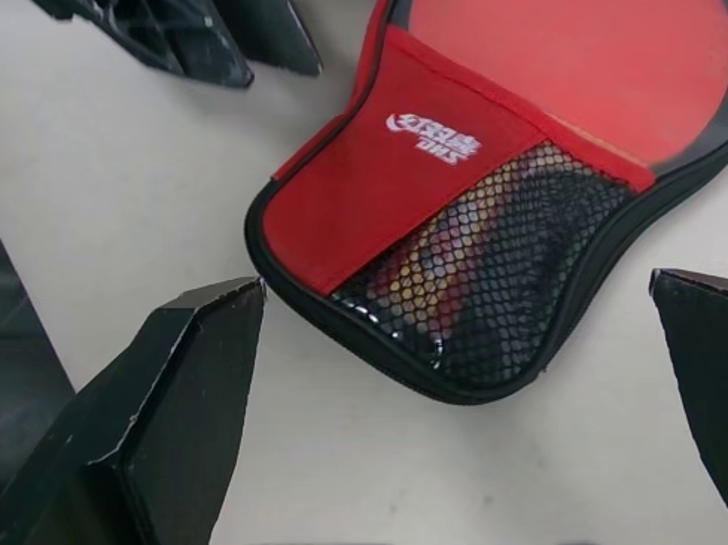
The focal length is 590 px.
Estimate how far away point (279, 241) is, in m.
0.196
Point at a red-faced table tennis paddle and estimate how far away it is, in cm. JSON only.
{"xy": [475, 233], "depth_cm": 19.5}
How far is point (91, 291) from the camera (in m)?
0.212
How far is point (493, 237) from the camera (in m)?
0.195
